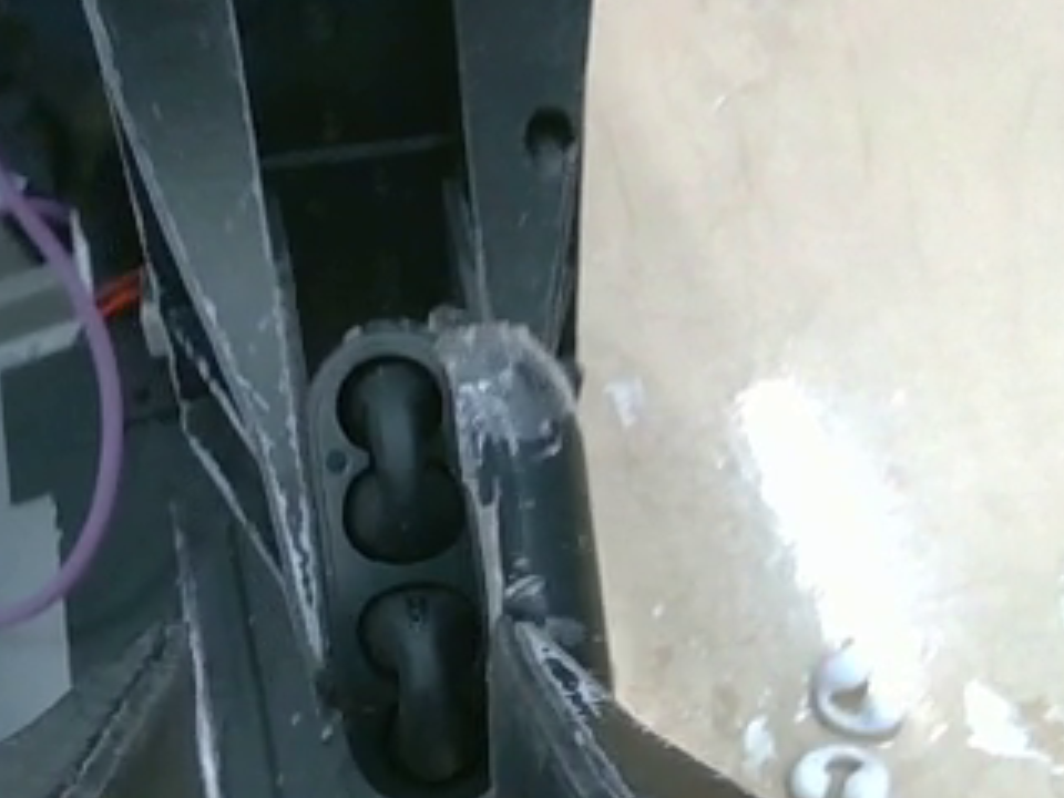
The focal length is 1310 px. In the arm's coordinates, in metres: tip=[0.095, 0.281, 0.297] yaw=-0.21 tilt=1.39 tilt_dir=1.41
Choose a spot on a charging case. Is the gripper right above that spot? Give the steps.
Charging case: pixel (407, 570)
Spot straight below the gripper: (406, 740)
Gap right in the picture: about 0.004 m
Gap up in the picture: about 0.019 m
Picture right, in the arm's axes = (cos(yaw), sin(yaw)) = (cos(-0.21), sin(-0.21)) = (0.978, -0.208)
Picture up, in the arm's axes = (-sin(yaw), cos(yaw)) = (0.208, 0.978)
Move = gap right * picture right + gap up * picture up = 0.004 * (0.978, -0.208) + 0.019 * (0.208, 0.978) = (0.008, 0.018) m
New position = tip + move = (0.095, 0.281) + (0.008, 0.018) = (0.103, 0.299) m
Distance to move = sqrt(0.008^2 + 0.018^2) = 0.01970 m
Lined up (within 0.02 m)? 0.01970 < 0.02, so yes
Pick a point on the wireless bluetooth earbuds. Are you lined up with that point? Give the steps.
Wireless bluetooth earbuds: pixel (849, 786)
Spot straight below the gripper: (406, 740)
Gap right in the picture: about 0.080 m
Gap up in the picture: about 0.053 m, ignoring height (the point only appears below the landing spot because of the viewpoint)
Picture right, in the arm's axes = (cos(yaw), sin(yaw)) = (cos(-0.21), sin(-0.21)) = (0.978, -0.208)
Picture up, in the arm's axes = (-sin(yaw), cos(yaw)) = (0.208, 0.978)
Move = gap right * picture right + gap up * picture up = 0.080 * (0.978, -0.208) + 0.053 * (0.208, 0.978) = (0.089, 0.035) m
New position = tip + move = (0.095, 0.281) + (0.089, 0.035) = (0.184, 0.316) m
Distance to move = sqrt(0.089^2 + 0.035^2) = 0.096 m
Lined up (within 0.02 m)? 0.096 >= 0.02, so no
